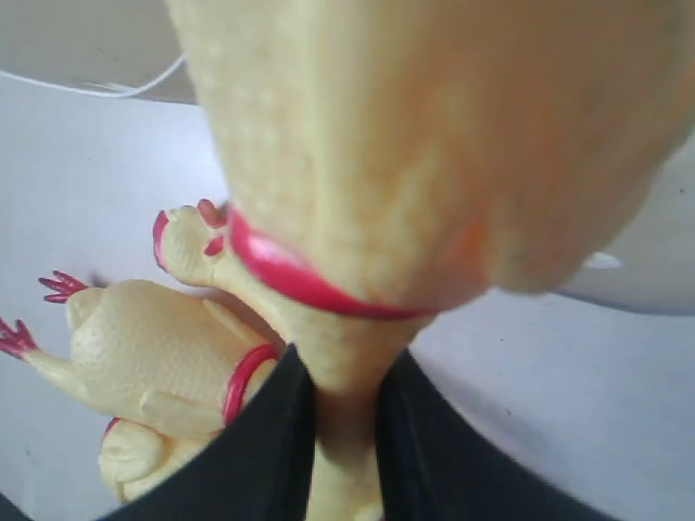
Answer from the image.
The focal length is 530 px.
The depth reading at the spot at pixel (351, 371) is 9 centimetres.
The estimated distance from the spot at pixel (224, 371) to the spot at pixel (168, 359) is 3 centimetres.
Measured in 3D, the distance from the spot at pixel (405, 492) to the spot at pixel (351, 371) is 2 centimetres.
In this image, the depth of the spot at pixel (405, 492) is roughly 7 centimetres.
